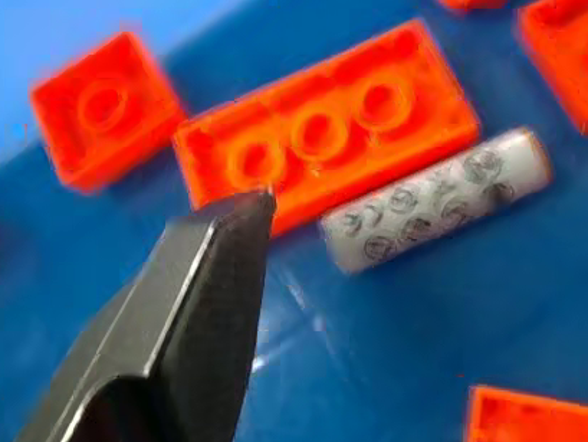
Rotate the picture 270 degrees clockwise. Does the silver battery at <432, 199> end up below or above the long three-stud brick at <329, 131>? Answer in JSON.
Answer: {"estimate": "above"}
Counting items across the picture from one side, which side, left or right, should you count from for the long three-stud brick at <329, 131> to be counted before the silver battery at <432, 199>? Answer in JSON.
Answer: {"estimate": "left"}
